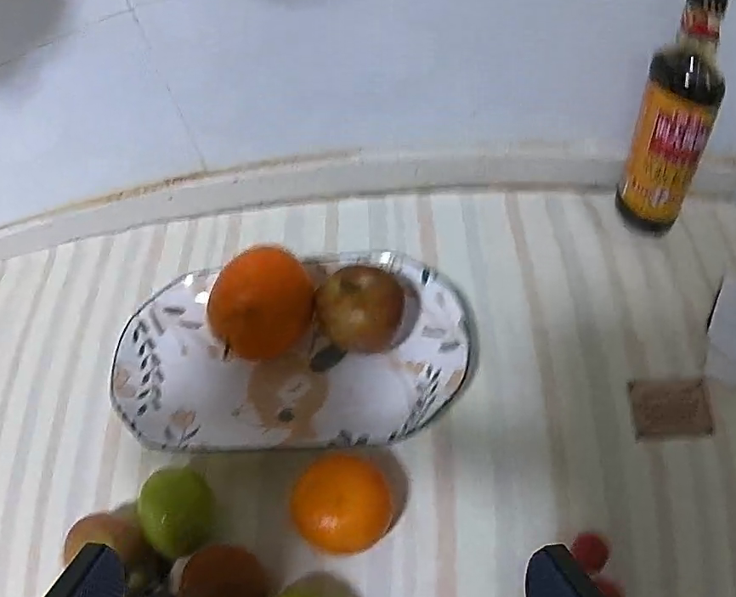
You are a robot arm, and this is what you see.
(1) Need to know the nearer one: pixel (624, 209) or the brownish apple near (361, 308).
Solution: the brownish apple near (361, 308)
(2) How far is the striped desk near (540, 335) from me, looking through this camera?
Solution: ~39.4 centimeters
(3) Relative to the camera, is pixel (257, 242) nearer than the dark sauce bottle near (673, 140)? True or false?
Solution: false
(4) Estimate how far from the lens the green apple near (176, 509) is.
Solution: ~29.8 centimeters
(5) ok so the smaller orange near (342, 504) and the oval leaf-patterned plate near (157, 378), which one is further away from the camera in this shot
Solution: the oval leaf-patterned plate
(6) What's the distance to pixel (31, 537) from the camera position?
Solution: ~33.5 centimeters
